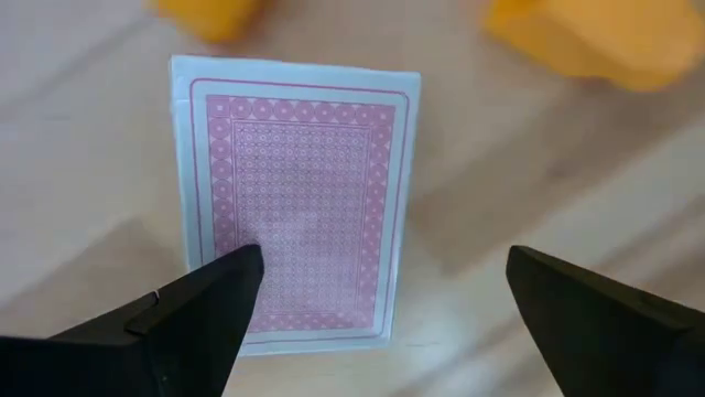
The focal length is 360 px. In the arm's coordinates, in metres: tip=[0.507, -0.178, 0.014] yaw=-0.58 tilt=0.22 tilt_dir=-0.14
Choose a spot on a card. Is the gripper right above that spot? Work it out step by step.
Card: pixel (294, 133)
Spot straight below the gripper: (376, 247)
Offset right in the image ≈ -0.026 m
Offset up in the image ≈ 0.038 m
Image right, in the arm's axes = (cos(yaw), sin(yaw)) = (cos(-0.58), sin(-0.58)) = (0.836, -0.548)
Image up, in the arm's axes = (-sin(yaw), cos(yaw)) = (0.548, 0.836)
Move = offset right × image right + offset up × image up = -0.026 × (0.836, -0.548) + 0.038 × (0.548, 0.836) = (-0.001, 0.046) m
New position = tip + move = (0.507, -0.178) + (-0.001, 0.046) = (0.506, -0.132) m
Distance to move = √((-0.001)² + 0.046²) = 0.046 m
Lined up (within 0.02 m)? 0.046 ≥ 0.02, so no
